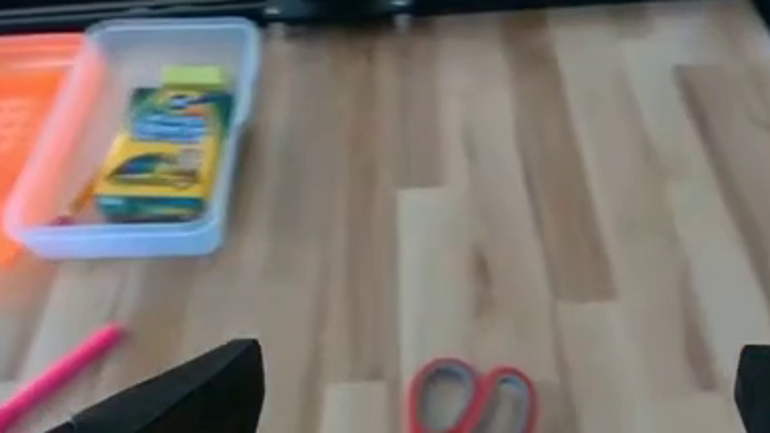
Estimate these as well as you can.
What is the full left/right, up/down, forward/back move of the jaws toward the scissors at pixel (472, 407) (mm)? Digits only. Count right and down and forward as positive.
(-2, +137, +206)

Tell the distance of the fingers tips to the yellow crayon box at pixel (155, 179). [mm] Digits only.
386

